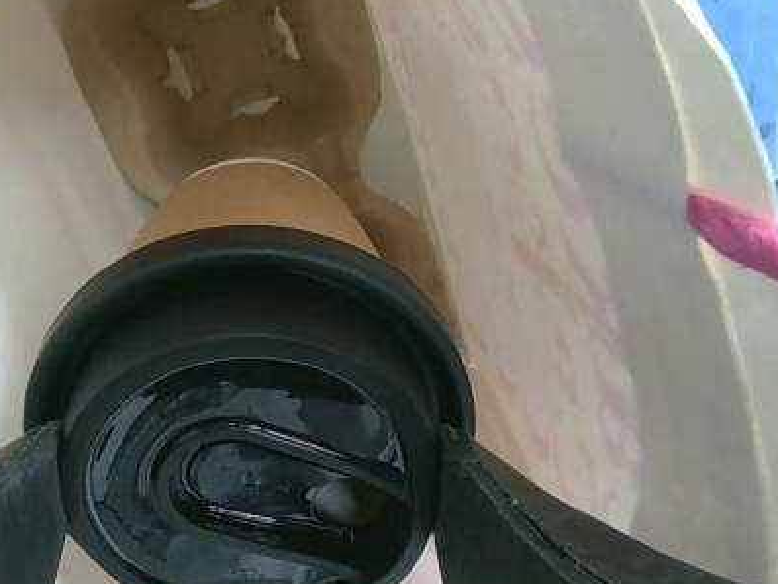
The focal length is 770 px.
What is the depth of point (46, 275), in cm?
32.7
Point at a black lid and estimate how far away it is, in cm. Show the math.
Position in the image: (249, 385)
Edge pixels: (45, 339), (436, 498)
Size in pixels = √((436 − 45)² + (498 − 339)²) = 422 px
Physical size ≈ 7.6 cm
Depth = focal length × physical size ÷ size in pixels = 770 × 7.6 ÷ 422 = 13.9 cm
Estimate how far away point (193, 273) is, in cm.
13.3
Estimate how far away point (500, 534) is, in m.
0.10
